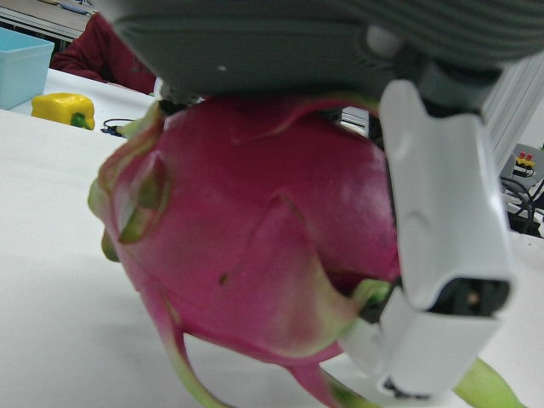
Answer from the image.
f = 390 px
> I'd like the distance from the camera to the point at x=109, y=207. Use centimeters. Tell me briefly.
Approximately 11.5 cm.
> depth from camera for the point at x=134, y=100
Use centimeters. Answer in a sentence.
I'd estimate 101.8 cm.
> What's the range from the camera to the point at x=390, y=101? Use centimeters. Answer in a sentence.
Its depth is about 7.9 cm.
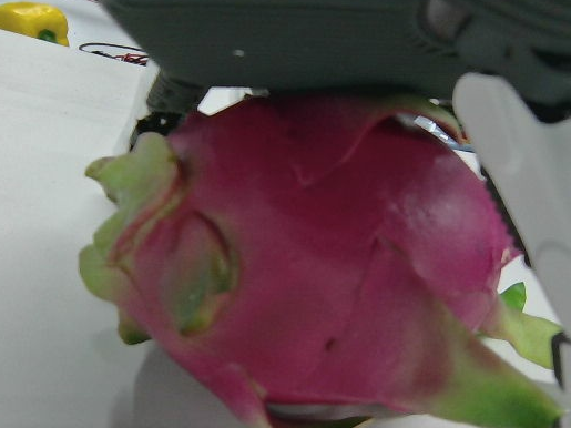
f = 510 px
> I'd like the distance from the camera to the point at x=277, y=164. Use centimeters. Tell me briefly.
Approximately 10.5 cm.
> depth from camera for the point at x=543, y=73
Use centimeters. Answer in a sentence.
I'd estimate 6.8 cm.
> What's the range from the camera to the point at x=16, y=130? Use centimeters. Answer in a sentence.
Its depth is about 29.3 cm.
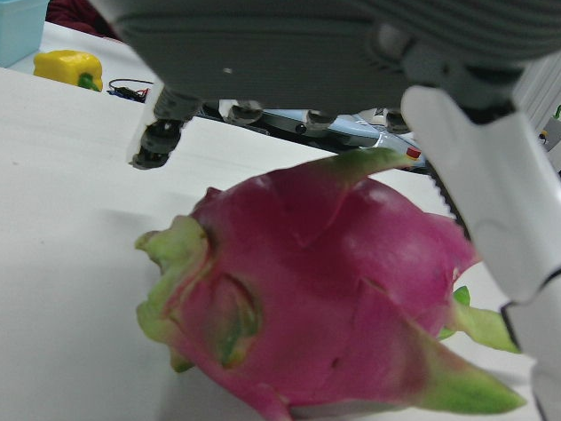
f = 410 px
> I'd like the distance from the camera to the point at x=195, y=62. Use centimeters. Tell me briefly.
Approximately 8.9 cm.
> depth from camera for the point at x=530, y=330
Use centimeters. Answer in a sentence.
I'd estimate 7.0 cm.
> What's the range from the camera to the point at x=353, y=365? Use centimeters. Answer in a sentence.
Its depth is about 13.4 cm.
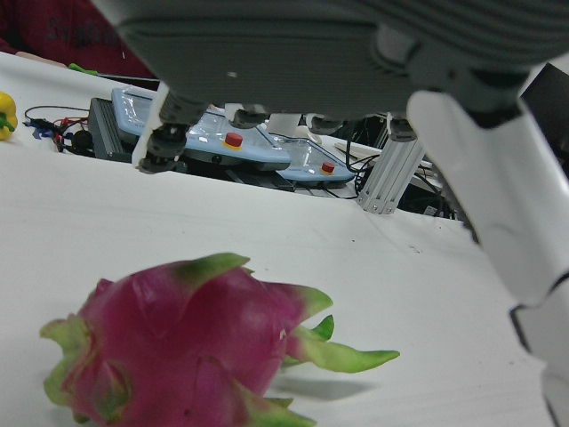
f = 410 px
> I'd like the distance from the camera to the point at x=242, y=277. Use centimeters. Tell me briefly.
Approximately 23.9 cm.
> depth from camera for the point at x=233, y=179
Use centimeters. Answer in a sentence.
I'd estimate 67.5 cm.
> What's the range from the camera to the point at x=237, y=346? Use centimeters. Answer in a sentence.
Its depth is about 21.0 cm.
